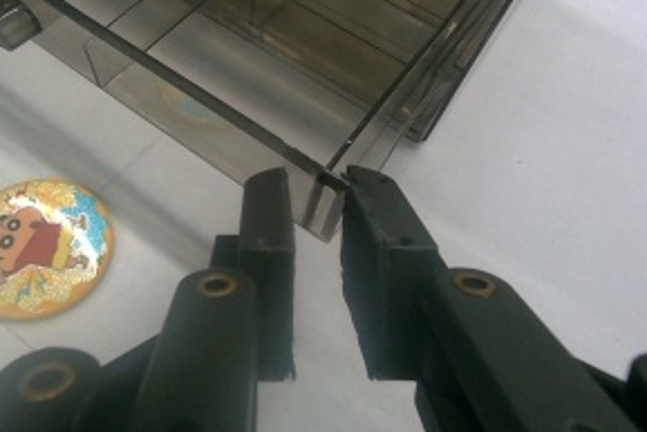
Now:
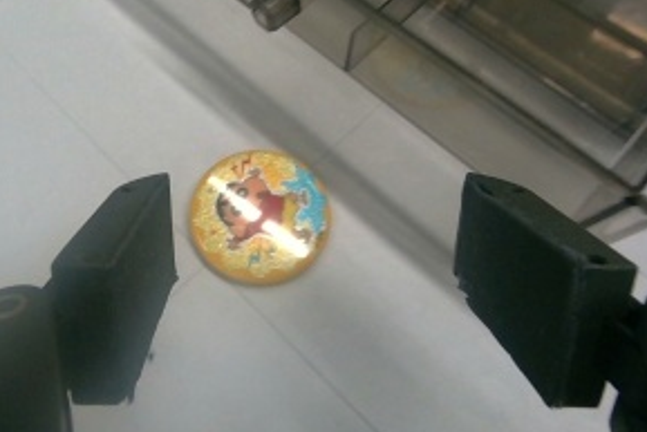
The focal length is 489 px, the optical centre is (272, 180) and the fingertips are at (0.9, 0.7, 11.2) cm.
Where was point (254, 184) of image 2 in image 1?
[28, 214]
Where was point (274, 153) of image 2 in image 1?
[53, 181]
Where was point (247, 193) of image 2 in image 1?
[19, 224]
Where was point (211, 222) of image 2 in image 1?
out of view
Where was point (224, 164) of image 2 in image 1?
out of view
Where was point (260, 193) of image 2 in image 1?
[34, 223]
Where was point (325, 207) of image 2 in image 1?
[107, 230]
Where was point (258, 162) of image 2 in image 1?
[34, 191]
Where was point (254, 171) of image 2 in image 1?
[28, 201]
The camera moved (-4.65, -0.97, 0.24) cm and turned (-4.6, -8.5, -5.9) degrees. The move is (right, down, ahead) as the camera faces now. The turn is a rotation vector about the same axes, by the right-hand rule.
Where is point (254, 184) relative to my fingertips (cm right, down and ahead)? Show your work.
Same point in image 1: (28, 214)
Lens distortion: small
With the camera's turn undone = (28, 214) rotated by (4.6, 8.5, 5.9) degrees = (113, 154)
Parallax in x = 113 - 254 = -141 px
Pixels from centre = 113 - 272 = -159 px
Depth = (focal length * move right - pixels from centre * move ahead) / parallax = (489 * (-4.65) - (-159) * 0.24) / (-141) = (-2273.85 - (-38.16)) / (-141) = -2235.69 / (-141) = 15.9 cm
Right of the camera = (x - centre x) * depth / focal length = (254 - 272) * 15.9 / 489 = -0.6 cm
Down from the camera = (y - centre y) * depth / focal length = (184 - 180) * 15.9 / 489 = 0.1 cm
From the fingertips = (right, down, depth) - fingertips = (-0.6, 0.1, 15.9) - (0.9, 0.7, 11.2) = (-1.5, -0.6, 4.7) cm
If I closed now, would that point be between the fingertips? no
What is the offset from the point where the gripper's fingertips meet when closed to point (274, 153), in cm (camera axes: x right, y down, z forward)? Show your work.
Same point in image 1: (53, 181)
Lens distortion: small
With the camera's turn undone = (53, 181) rotated by (4.6, 8.5, 5.9) degrees = (137, 125)
Parallax in x = 137 - 274 = -137 px
Pixels from centre = 137 - 272 = -135 px
Depth = (focal length * move right - pixels from centre * move ahead) / parallax = (489 * (-4.65) - (-135) * 0.24) / (-137) = (-2273.85 - (-32.4)) / (-137) = -2241.45 / (-137) = 16.4 cm
Right of the camera = (x - centre x) * depth / focal length = (274 - 272) * 16.4 / 489 = 0.1 cm
Down from the camera = (y - centre y) * depth / focal length = (153 - 180) * 16.4 / 489 = -0.9 cm
From the fingertips = (right, down, depth) - fingertips = (0.1, -0.9, 16.4) - (0.9, 0.7, 11.2) = (-0.8, -1.6, 5.2) cm
If I closed now, would that point be between the fingertips? no
